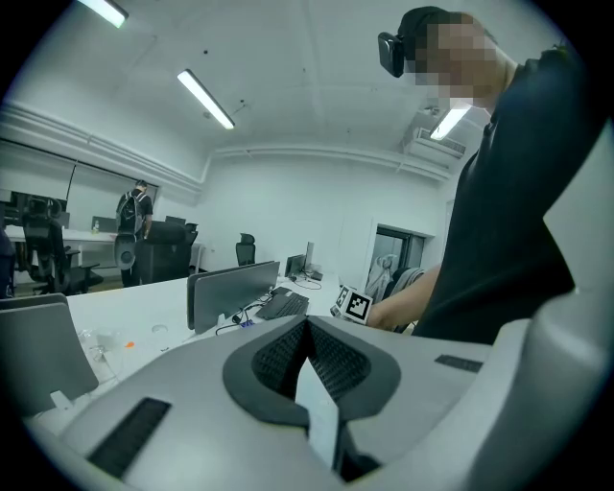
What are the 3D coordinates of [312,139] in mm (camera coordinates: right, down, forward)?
(122, -2191, 2618)

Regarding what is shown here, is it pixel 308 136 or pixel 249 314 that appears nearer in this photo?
pixel 249 314

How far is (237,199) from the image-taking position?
9.748 ft

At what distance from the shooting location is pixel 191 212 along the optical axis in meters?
3.138

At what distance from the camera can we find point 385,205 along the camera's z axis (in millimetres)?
2411

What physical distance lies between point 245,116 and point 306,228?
258.2 cm

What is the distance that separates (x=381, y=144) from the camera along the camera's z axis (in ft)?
7.620

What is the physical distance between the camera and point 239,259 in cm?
204.7

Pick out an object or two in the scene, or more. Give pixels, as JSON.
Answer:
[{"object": "pale strip", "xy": [318, 422]}]

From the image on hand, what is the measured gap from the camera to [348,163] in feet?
8.355

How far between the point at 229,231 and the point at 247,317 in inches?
109.08

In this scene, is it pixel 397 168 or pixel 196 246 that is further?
pixel 196 246

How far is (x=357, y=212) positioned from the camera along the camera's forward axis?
2.499m

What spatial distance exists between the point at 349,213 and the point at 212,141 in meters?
3.819

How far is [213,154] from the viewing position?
2757 mm

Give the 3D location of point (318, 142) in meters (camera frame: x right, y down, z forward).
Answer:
(0.223, -1.821, 2.252)

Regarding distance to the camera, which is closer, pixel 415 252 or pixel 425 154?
pixel 425 154

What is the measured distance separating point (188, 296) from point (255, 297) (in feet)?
1.656
